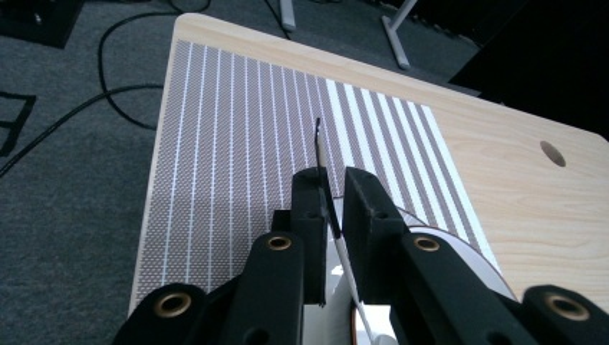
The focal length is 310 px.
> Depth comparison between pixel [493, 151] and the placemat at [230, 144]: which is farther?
Farther: pixel [493, 151]
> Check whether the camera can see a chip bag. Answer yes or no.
No.
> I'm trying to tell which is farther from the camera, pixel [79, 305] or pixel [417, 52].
The farther one is pixel [417, 52].
